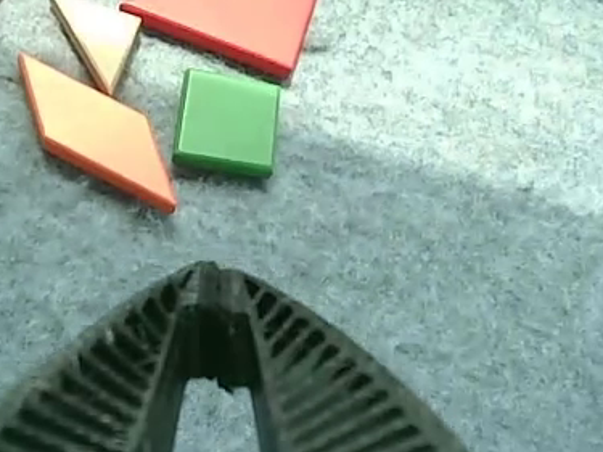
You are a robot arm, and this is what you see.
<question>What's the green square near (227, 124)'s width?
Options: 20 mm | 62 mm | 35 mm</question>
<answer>35 mm</answer>
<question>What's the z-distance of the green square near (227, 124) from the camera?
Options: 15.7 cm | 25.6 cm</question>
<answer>25.6 cm</answer>
